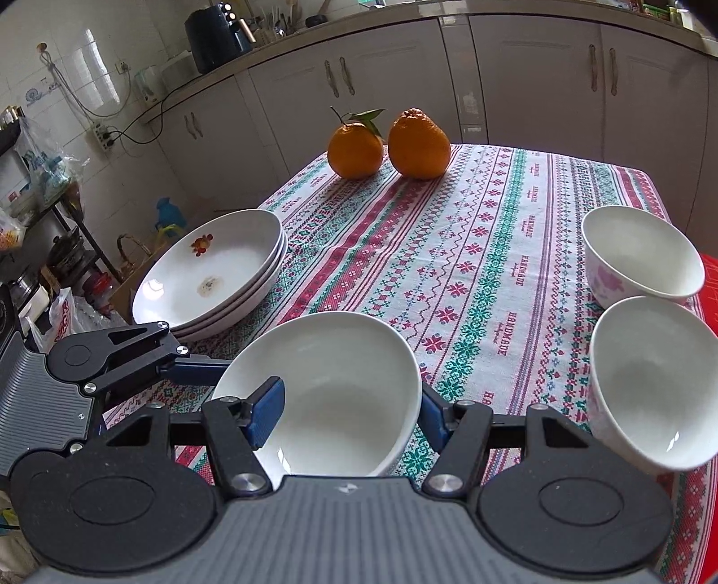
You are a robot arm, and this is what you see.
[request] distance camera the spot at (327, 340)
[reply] approximately 173 millimetres
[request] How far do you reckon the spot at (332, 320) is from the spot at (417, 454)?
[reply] approximately 94 millimetres
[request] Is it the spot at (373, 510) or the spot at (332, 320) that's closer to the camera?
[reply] the spot at (373, 510)
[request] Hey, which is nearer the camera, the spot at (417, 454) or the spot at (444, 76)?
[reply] the spot at (417, 454)
